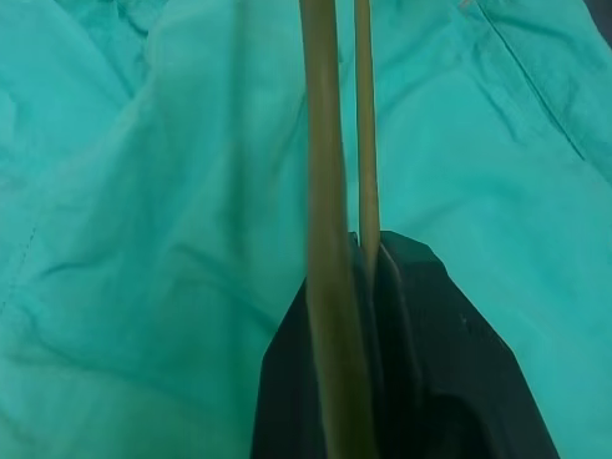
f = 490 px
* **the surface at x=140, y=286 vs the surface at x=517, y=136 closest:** surface at x=140, y=286
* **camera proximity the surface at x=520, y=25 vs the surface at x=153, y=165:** surface at x=153, y=165
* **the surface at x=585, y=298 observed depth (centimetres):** 16.7
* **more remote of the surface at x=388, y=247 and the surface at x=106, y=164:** surface at x=106, y=164
